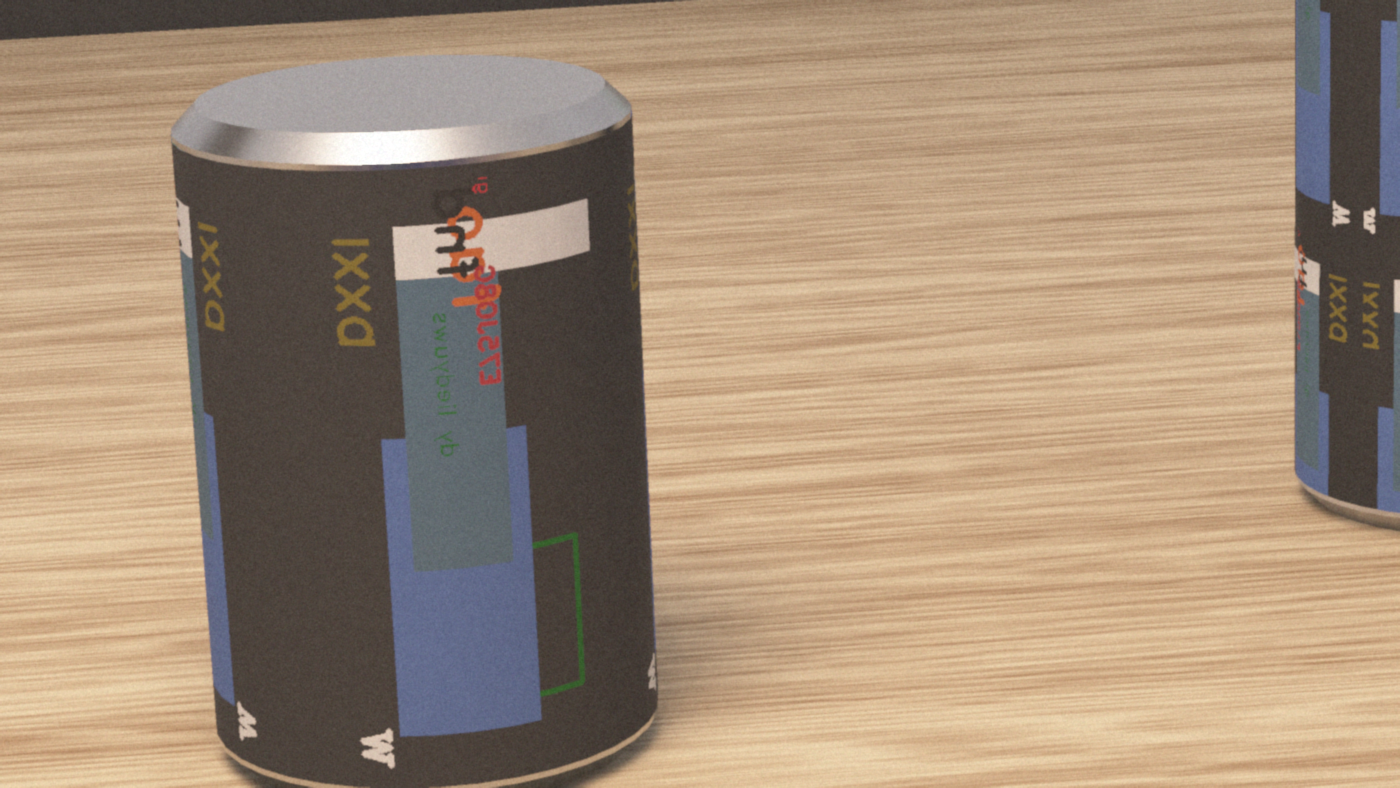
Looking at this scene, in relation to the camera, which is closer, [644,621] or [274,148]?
[274,148]

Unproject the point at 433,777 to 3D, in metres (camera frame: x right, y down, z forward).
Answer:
(-0.042, 0.061, 0.605)

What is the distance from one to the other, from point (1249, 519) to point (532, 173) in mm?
212

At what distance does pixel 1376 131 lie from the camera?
709mm

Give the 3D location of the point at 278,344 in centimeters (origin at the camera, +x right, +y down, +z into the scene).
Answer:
(-6.5, -0.8, 59.1)

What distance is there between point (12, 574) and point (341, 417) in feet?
0.56

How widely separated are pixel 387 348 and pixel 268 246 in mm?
24

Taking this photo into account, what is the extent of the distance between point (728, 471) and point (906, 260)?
188 millimetres

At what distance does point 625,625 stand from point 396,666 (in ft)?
0.13

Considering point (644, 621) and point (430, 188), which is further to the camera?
point (644, 621)

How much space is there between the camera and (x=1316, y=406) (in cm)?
73.6

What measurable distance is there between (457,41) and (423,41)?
0.040 ft

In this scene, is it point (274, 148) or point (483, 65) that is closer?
point (274, 148)

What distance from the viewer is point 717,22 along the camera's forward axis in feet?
4.31

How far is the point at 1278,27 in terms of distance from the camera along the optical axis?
126.2 cm

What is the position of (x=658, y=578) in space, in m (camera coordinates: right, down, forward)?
(-0.008, 0.035, 0.720)

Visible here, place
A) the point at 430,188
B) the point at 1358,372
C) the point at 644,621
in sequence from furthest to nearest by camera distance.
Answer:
the point at 1358,372, the point at 644,621, the point at 430,188

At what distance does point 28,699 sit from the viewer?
0.67 metres

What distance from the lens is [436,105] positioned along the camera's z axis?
23.67 inches

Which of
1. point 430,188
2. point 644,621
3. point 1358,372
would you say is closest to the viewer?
point 430,188

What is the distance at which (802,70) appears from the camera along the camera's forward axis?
1.22 m

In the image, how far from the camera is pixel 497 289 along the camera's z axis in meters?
0.59

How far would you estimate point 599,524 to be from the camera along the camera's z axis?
60.9 cm
